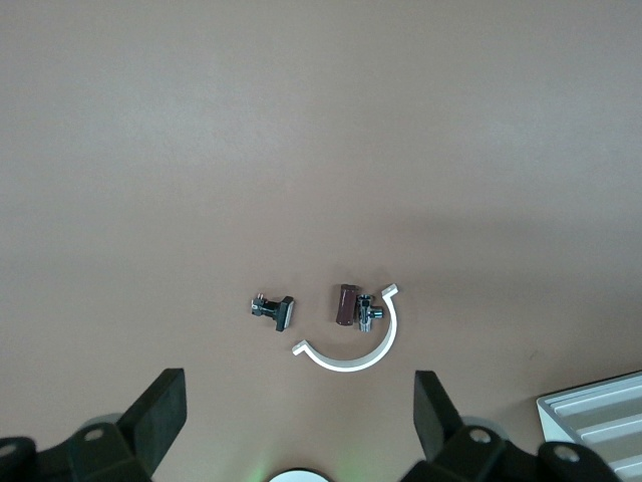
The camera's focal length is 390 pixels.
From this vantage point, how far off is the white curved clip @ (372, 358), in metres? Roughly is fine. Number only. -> 0.64
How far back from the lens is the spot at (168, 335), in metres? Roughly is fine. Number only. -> 0.65
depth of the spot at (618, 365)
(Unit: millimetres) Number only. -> 656
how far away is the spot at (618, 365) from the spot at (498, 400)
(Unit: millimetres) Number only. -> 210
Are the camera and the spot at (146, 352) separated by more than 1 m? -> no
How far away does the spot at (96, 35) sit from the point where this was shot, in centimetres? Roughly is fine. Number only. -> 55
